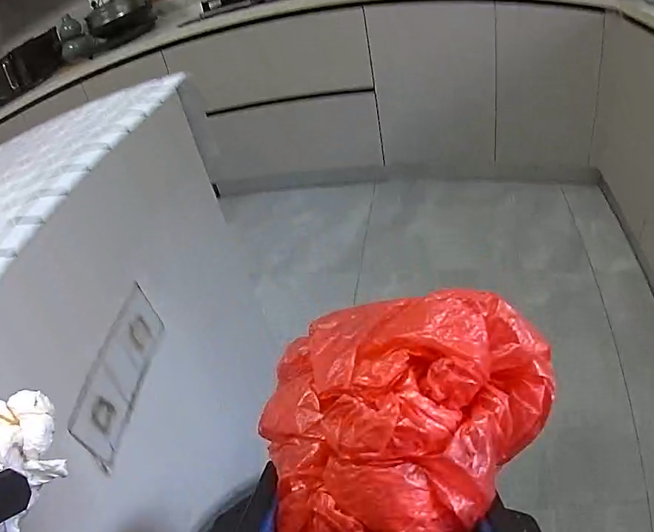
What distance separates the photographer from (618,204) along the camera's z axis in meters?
1.389

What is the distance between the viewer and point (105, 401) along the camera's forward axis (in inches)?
16.13

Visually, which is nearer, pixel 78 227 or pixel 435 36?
pixel 78 227

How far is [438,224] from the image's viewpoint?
5.250ft

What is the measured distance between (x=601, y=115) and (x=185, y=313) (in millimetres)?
1591

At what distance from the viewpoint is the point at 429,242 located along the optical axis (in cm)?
152.9

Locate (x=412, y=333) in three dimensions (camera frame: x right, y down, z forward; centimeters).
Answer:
(2.0, 1.5, 10.2)

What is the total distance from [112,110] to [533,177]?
5.307ft

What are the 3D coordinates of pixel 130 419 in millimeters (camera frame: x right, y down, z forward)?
(-218, 156, 445)

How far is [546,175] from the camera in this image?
65.42 inches

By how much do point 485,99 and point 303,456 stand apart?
167.0cm

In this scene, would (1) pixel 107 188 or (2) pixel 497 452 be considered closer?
(2) pixel 497 452

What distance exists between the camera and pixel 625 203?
132.9cm

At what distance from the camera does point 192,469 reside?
55.0 cm

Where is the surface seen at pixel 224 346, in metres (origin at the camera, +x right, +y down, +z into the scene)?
(-0.159, 0.119, 0.683)

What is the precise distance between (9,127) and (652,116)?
2662 mm

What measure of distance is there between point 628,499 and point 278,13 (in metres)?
1.790

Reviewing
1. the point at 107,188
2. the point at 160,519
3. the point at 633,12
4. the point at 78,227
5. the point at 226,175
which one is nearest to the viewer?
the point at 78,227

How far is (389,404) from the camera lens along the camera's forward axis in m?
0.089

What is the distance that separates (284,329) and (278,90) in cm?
91.1

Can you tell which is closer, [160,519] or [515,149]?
[160,519]

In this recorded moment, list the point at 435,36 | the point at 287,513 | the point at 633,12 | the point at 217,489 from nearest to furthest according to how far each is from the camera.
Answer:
the point at 287,513 → the point at 217,489 → the point at 633,12 → the point at 435,36

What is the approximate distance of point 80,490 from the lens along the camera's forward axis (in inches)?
13.65
